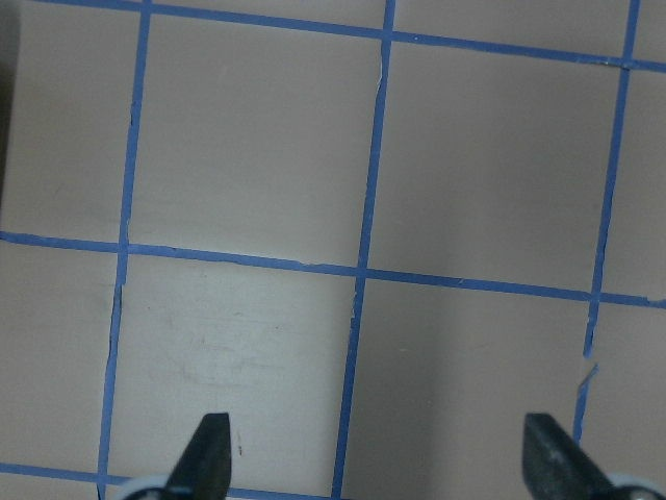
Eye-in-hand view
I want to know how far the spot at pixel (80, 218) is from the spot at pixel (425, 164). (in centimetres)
Roughly 34.2 centimetres.
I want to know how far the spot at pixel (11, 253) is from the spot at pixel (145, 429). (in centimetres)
Roughly 22.0 centimetres.
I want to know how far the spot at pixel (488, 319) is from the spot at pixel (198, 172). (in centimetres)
Roughly 32.3 centimetres.
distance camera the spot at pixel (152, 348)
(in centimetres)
Roughly 48.9 centimetres.
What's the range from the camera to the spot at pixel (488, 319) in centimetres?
Roughly 49.3 centimetres.
